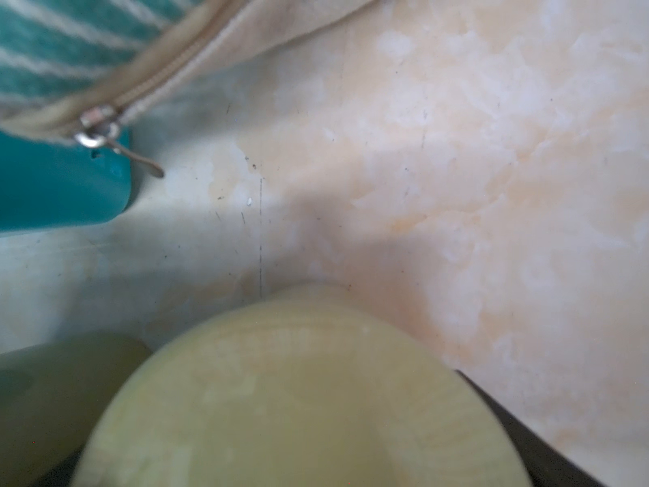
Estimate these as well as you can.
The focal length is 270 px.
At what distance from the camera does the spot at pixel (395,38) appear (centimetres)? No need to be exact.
14

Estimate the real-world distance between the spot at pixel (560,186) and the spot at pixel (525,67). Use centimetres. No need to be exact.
6

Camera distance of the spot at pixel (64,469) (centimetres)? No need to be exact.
6

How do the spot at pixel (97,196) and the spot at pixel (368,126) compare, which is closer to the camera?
spot at pixel (97,196)

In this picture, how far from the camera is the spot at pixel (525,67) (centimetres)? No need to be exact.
14

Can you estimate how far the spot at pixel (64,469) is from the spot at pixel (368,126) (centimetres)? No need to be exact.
15

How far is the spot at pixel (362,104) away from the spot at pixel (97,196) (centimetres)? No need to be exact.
13

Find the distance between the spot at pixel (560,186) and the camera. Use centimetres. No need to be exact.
14

